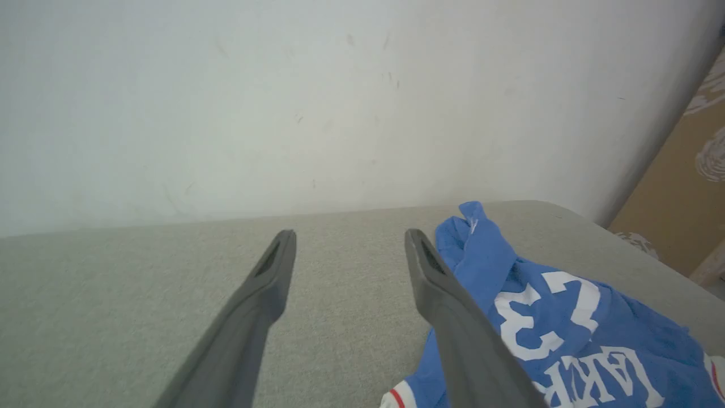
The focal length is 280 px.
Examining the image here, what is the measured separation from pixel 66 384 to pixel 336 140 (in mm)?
461

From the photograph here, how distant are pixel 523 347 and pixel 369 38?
0.477 metres

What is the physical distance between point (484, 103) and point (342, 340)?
0.553 metres

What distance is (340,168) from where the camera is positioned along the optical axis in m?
0.572

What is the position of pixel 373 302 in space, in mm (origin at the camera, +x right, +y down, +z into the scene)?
(14, 107, 285)

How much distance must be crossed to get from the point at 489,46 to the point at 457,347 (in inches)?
24.23

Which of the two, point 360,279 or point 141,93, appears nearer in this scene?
point 360,279

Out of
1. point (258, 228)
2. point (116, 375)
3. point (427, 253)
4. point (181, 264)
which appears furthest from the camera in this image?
point (258, 228)

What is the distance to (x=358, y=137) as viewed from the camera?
21.66 inches

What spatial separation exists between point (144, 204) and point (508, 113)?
2.479ft

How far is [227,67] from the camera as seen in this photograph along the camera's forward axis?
43.1cm

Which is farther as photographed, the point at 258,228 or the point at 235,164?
the point at 235,164

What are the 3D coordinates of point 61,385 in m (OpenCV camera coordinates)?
(-0.213, 0.134, 0.185)

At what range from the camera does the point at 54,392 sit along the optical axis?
0.591ft

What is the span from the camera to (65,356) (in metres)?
0.203

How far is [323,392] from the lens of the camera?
205 mm

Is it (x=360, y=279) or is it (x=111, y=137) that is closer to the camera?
(x=360, y=279)

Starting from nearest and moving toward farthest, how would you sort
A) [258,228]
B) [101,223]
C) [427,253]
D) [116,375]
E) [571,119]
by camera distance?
[427,253] → [116,375] → [258,228] → [101,223] → [571,119]

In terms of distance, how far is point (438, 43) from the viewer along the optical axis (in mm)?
503

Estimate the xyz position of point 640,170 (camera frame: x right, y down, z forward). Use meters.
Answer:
(0.926, -0.089, 0.885)

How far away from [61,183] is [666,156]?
139.1cm

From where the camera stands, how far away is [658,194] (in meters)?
0.775

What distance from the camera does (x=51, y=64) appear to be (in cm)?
36.2
